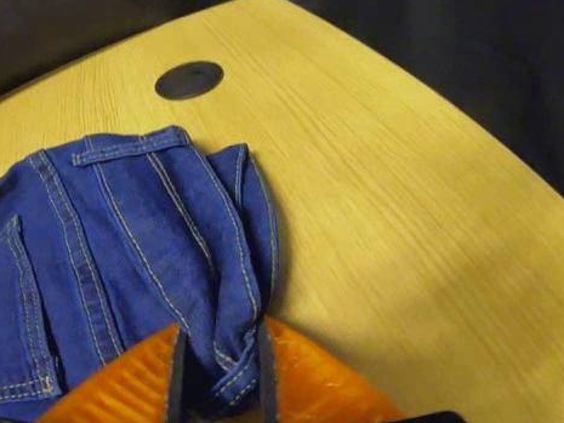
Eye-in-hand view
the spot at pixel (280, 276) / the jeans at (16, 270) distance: 133 mm
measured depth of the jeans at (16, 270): 163 mm
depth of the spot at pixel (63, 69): 329 mm
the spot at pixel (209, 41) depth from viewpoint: 311 mm
